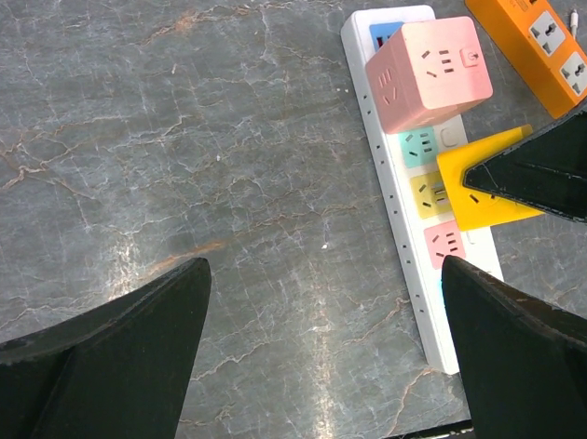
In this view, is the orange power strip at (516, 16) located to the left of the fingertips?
nope
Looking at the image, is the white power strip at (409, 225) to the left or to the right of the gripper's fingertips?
right
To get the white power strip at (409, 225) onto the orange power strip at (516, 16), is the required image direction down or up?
up
